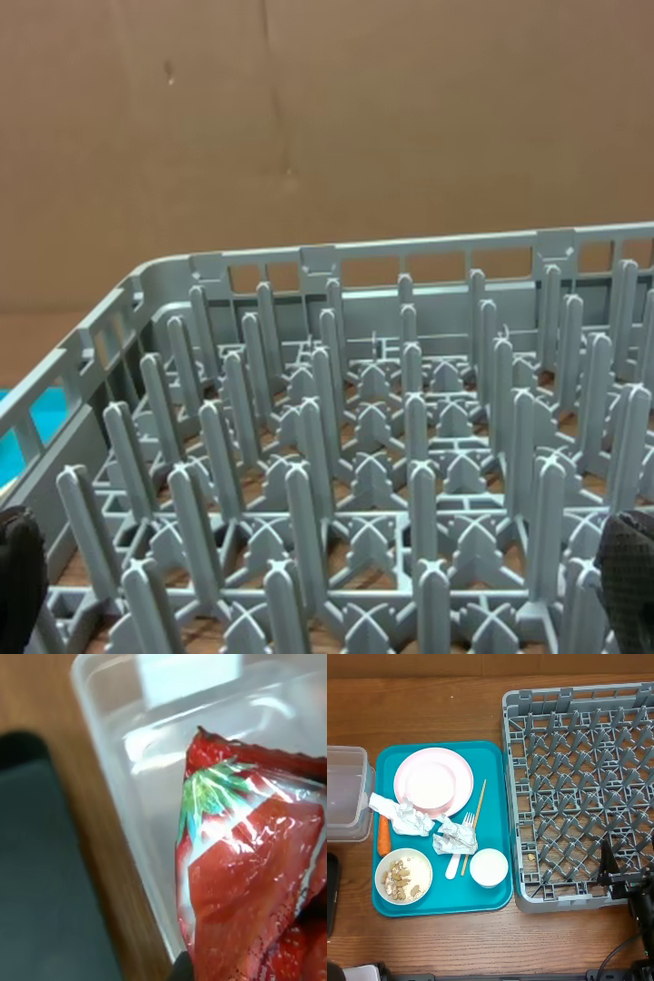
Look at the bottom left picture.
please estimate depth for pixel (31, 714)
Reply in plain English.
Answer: That's 37.8 centimeters.
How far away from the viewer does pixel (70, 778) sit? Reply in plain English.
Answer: About 35.4 centimeters from the camera.
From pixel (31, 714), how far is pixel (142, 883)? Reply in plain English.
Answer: The distance is about 18.8 centimeters.
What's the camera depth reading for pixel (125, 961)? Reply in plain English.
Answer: It's about 30.3 centimeters away.
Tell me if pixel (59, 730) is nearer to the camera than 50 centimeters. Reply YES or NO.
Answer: YES.
